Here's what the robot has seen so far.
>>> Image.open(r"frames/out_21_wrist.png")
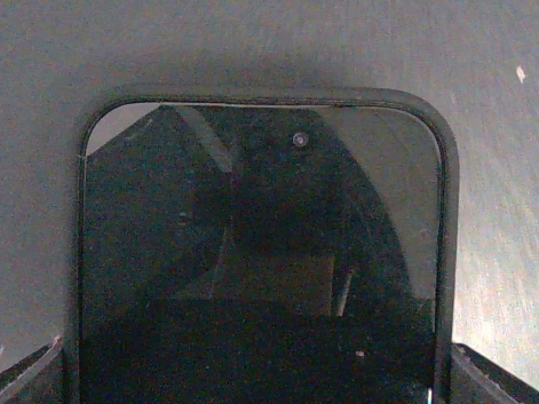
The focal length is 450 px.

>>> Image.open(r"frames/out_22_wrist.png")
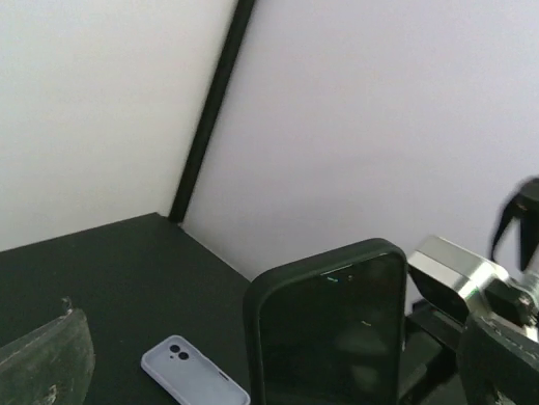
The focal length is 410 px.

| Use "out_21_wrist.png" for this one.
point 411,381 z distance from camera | 85 millimeters |
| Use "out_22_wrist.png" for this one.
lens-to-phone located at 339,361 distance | 174 millimeters |
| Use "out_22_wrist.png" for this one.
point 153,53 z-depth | 681 millimeters |
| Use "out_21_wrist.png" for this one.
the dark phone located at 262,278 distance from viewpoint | 84 millimeters |
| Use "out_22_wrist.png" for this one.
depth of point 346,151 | 721 millimeters |
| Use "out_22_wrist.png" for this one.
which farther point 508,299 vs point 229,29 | point 229,29 |
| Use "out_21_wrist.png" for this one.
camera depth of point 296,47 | 105 millimeters |
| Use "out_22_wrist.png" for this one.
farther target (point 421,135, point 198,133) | point 198,133 |
